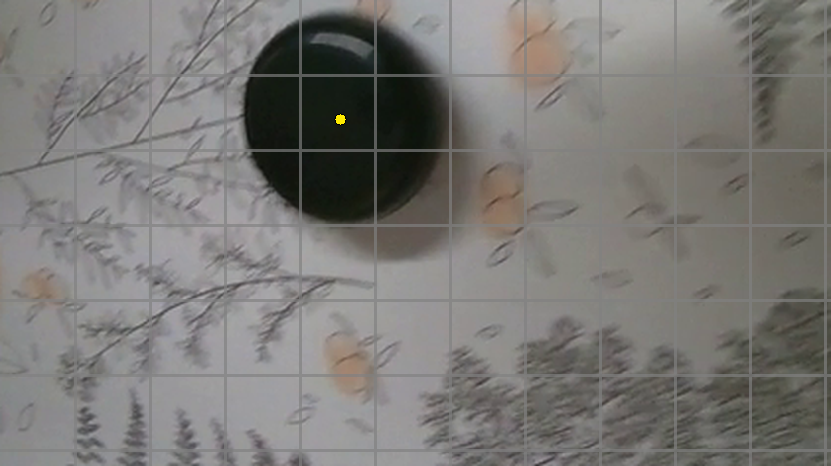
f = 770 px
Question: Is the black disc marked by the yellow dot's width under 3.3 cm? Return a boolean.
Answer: False

